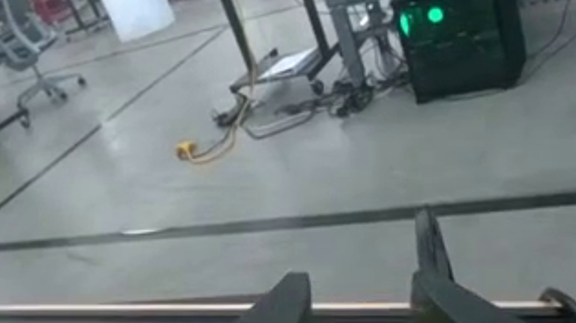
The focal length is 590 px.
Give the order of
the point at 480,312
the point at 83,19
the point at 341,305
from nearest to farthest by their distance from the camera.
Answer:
the point at 480,312, the point at 341,305, the point at 83,19

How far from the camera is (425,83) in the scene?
2.772 meters

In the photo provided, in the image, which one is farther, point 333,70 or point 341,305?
point 333,70

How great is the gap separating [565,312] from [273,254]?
1.859 m

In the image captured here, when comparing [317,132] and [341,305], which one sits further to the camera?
[317,132]

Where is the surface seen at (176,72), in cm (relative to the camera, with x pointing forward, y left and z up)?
(483.8, 89.1, 71.4)

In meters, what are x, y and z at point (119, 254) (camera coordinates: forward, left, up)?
(2.506, 0.708, -0.396)

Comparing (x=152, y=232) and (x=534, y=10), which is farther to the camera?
(x=534, y=10)

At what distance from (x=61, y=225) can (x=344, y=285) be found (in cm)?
173.9

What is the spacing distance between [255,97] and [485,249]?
7.407ft

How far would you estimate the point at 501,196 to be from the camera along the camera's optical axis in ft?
6.077

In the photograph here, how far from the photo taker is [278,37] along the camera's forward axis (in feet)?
13.613

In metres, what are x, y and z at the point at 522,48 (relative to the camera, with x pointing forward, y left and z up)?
(2.674, -1.060, 0.510)

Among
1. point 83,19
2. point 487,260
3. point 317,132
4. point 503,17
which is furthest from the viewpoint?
point 83,19

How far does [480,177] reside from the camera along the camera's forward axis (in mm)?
2007

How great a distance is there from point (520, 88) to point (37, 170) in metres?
2.946

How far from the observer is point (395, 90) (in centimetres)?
304.4

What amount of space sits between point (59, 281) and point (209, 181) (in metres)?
0.802

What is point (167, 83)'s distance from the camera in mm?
4695

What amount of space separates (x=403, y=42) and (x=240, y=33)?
1276mm

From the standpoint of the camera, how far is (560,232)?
5.277 ft

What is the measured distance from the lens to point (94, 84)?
530.3 centimetres

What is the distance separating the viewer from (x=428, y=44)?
2679 mm
